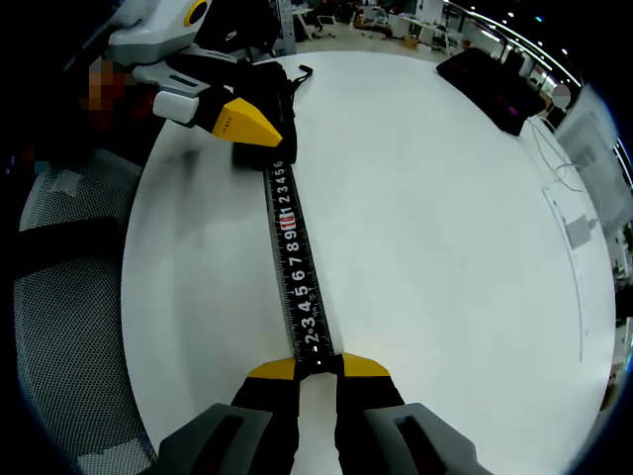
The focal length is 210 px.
> Which of the two, the surface at (225, 204) or the surface at (247, 117), is further from the camera?
The surface at (225, 204)
> Please tell me the depth of the surface at (410, 351) as seen from the camera. [cm]
12.3 centimeters
> I want to know how far the surface at (207, 374) is from the camera. [cm]
12.4 centimeters
> How much distance separates the camera from the surface at (274, 357)? [cm]
12.8 centimeters
> does the camera sit more than 27 centimeters from the surface at (245, 111)
No
> Distance between the surface at (207, 374) and the surface at (361, 347) please
[cm]
11.7 centimeters
